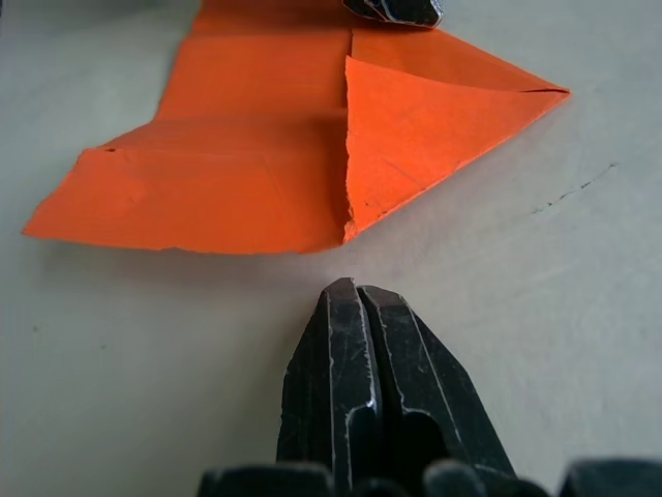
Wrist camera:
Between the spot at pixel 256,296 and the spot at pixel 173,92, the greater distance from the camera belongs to the spot at pixel 173,92.
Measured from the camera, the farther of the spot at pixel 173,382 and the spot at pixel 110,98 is the spot at pixel 110,98.
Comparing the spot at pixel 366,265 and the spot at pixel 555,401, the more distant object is the spot at pixel 366,265.
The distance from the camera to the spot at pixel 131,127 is 17.0 centimetres.
